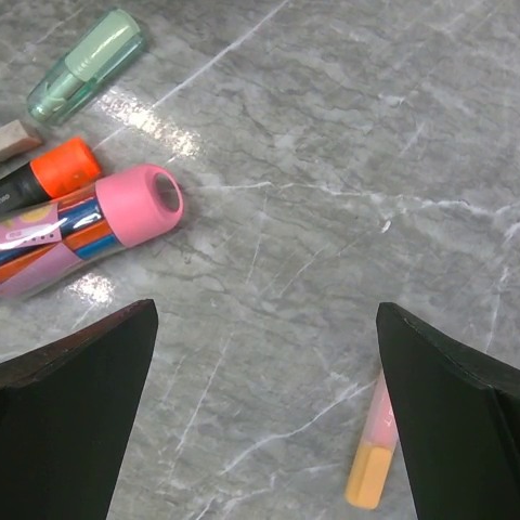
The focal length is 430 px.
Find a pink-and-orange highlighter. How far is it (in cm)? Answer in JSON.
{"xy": [371, 465], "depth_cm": 27.7}
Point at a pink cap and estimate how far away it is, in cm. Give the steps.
Pixel: (137, 213)
Endpoints: (105, 217), (179, 187)
Size in the image = sqrt((179 - 105)**2 + (217 - 187)**2) = 80 px
True size ~ 4.8 cm
Distance = focal length * true size / size in the image = 430 * 4.8 / 80 = 25.8 cm
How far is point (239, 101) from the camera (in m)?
0.276
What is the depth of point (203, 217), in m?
0.278
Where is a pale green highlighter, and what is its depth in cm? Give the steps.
Pixel: (115, 40)
Endpoints: (36, 119), (134, 20)
Size in the image = sqrt((134 - 36)**2 + (119 - 20)**2) = 139 px
True size ~ 8.5 cm
Distance = focal length * true size / size in the image = 430 * 8.5 / 139 = 26.3 cm
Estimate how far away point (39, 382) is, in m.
0.079
